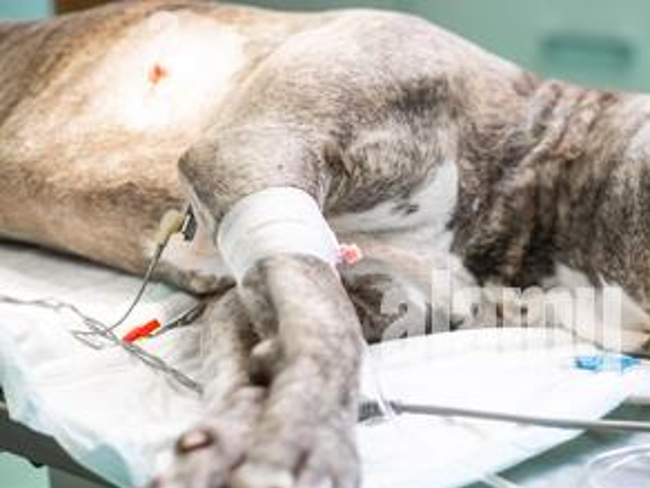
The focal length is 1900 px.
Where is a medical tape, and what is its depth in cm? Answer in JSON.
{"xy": [274, 230], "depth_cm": 118.3}
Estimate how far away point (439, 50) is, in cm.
140.4
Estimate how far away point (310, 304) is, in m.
1.137
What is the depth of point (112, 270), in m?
1.468
